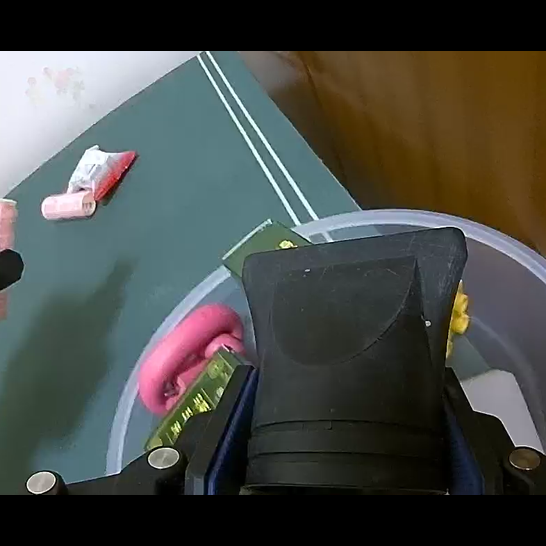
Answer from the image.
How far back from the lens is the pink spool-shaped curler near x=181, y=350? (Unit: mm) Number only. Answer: 200
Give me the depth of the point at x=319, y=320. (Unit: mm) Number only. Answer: 100
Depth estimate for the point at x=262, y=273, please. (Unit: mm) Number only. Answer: 117
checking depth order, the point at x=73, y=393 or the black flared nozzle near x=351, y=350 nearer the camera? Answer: black flared nozzle near x=351, y=350
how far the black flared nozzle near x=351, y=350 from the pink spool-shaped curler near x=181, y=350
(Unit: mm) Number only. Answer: 127
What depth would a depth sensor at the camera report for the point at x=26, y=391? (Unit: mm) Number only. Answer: 288
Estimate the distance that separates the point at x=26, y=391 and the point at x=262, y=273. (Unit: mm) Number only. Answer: 276
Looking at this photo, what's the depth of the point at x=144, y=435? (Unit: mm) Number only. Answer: 195
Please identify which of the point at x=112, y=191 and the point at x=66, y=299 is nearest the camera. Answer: point at x=66, y=299
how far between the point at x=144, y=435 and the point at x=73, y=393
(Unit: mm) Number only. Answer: 105
